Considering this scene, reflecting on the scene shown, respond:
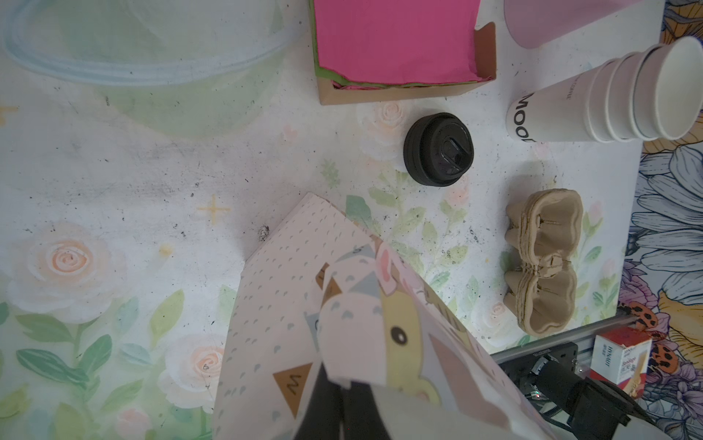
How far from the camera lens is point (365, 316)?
0.262 feet

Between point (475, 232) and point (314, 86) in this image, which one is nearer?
point (314, 86)

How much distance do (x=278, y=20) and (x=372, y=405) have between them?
0.33 m

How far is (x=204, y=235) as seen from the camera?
0.27m

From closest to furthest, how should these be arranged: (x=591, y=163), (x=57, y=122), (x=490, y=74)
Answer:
(x=57, y=122) < (x=490, y=74) < (x=591, y=163)

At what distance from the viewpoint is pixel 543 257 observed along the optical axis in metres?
0.38

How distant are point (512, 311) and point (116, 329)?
0.56m

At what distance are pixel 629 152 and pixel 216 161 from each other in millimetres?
749

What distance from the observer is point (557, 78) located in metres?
0.41

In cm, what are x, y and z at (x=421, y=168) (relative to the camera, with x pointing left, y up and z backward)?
(-9.9, 5.4, -31.7)

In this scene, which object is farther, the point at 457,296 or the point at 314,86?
the point at 457,296

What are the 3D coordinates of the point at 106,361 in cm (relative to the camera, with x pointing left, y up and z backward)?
(25.2, -14.8, -26.1)

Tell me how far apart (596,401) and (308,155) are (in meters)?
0.52

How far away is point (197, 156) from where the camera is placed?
0.862 feet

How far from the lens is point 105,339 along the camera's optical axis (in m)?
0.26

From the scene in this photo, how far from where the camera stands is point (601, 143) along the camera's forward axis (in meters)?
0.46

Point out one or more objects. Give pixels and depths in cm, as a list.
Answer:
- spare lid (438,150): 31.0 cm
- pink napkin (395,41): 26.9 cm

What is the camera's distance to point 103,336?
0.845ft
